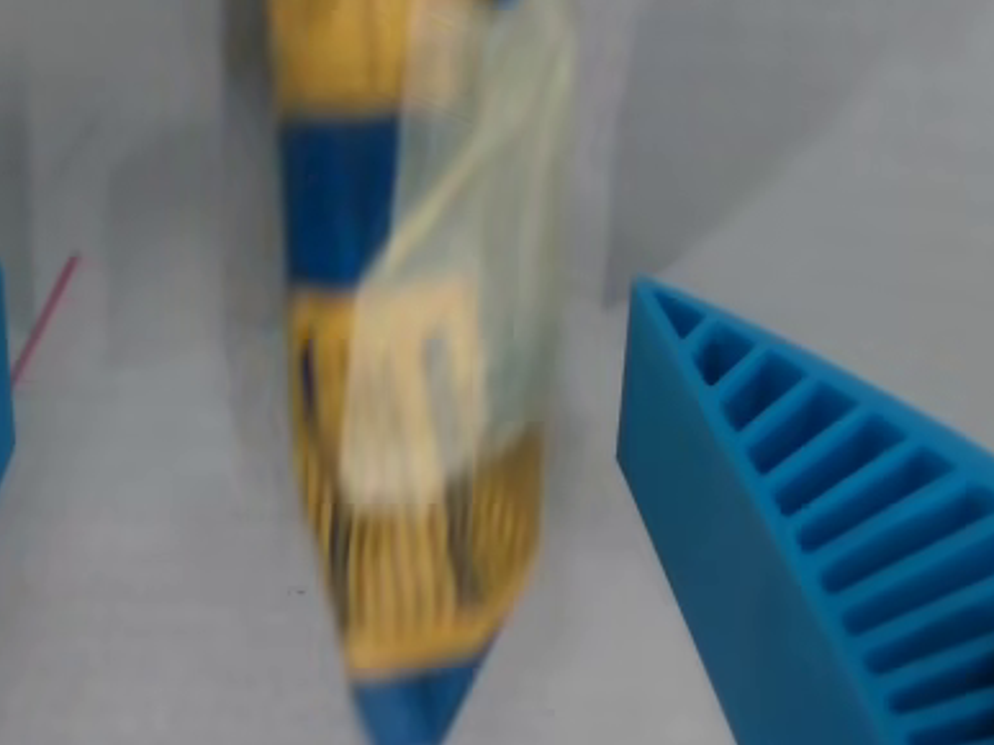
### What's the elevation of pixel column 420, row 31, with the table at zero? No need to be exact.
0.04 m.

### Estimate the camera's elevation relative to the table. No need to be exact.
0.20 m.

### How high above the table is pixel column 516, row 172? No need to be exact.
0.04 m.

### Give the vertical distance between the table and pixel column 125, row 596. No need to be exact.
0.00 m.

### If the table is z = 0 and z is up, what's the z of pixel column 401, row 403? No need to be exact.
0.05 m.

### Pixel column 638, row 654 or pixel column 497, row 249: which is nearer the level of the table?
Pixel column 638, row 654.

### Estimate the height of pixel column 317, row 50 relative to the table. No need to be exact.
0.04 m.

